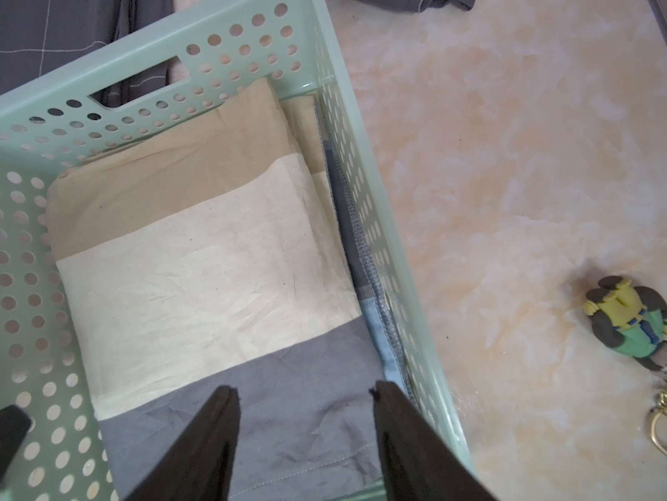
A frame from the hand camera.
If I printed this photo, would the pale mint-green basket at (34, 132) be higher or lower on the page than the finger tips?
higher
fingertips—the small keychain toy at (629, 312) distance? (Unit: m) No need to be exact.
0.22 m
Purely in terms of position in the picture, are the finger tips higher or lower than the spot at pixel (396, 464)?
higher
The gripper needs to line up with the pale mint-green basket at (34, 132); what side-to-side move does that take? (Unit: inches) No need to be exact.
8 in left
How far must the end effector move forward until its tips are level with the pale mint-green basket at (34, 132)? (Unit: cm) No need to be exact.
15 cm
